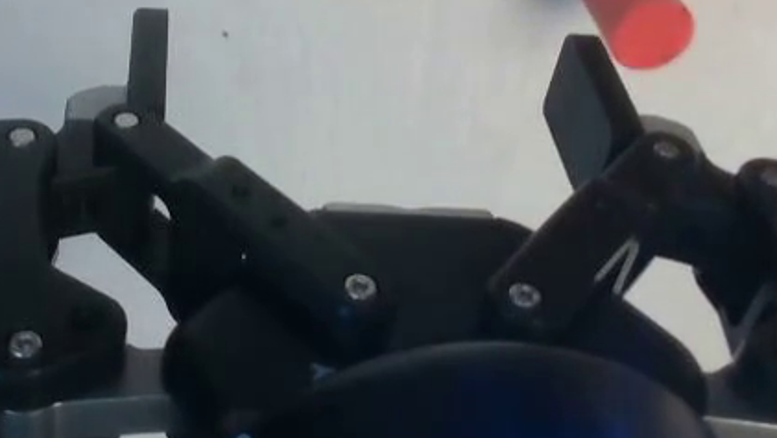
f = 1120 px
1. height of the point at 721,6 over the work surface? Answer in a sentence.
Relative to the work surface, the height of the point at 721,6 is 0.0cm.
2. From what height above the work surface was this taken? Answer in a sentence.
The camera is 39.5cm above the work surface.
